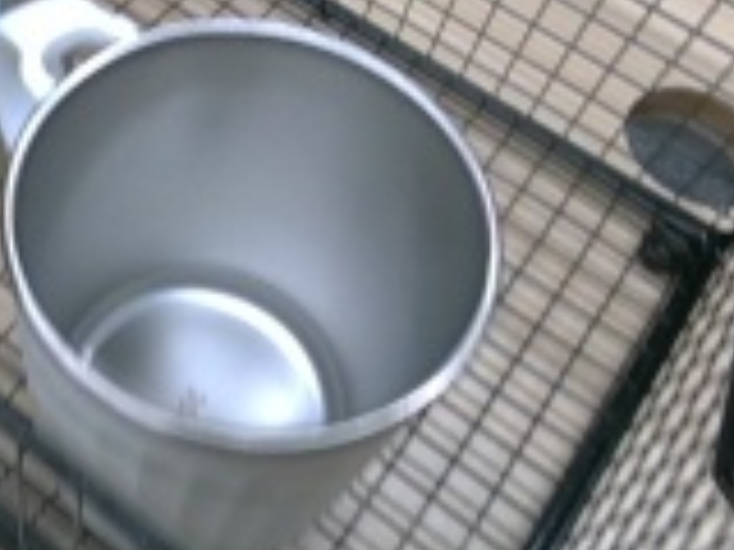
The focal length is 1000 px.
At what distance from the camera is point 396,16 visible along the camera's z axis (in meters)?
0.346

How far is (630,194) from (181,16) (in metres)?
0.157

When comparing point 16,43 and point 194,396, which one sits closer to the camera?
point 16,43

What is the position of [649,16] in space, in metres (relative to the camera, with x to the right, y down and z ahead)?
(0.099, -0.094, 0.386)

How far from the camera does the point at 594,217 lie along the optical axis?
0.333 m

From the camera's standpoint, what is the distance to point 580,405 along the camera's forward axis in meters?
0.299

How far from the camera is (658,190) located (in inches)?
13.52

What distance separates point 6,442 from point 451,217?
0.132 metres

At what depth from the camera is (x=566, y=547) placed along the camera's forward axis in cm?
27.6

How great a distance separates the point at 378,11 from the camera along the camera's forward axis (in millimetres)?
359

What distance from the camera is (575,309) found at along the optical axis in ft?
1.031

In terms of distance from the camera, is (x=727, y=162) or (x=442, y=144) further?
(x=727, y=162)

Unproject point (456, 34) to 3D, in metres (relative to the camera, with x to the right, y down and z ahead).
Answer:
(0.030, -0.085, 0.362)

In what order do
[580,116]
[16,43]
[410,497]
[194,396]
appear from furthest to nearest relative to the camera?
[580,116], [410,497], [194,396], [16,43]

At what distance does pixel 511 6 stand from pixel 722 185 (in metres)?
0.093

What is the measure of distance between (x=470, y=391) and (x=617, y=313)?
55 mm

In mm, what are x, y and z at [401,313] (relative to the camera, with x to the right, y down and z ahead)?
(7, 8, 227)

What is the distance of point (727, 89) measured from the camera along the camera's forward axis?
1.240 ft

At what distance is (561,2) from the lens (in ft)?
1.249

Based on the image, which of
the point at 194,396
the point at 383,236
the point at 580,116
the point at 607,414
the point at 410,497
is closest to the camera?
the point at 383,236

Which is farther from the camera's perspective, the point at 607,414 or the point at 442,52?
the point at 442,52

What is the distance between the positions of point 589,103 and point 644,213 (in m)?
0.045

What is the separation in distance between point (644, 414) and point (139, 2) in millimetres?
204
